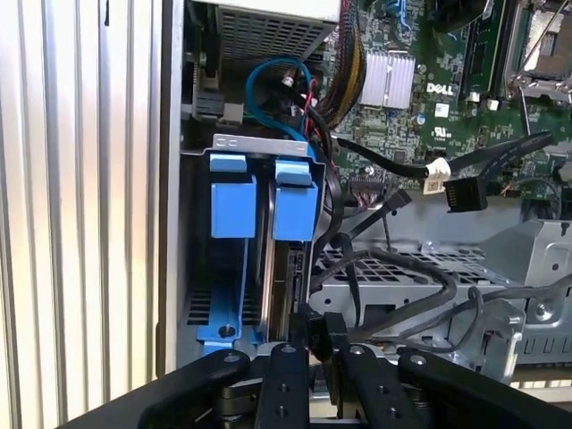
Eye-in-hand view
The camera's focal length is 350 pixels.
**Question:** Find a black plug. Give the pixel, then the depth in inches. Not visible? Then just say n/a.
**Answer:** (313,320), 6 inches

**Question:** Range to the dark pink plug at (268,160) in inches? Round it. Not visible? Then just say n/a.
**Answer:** n/a

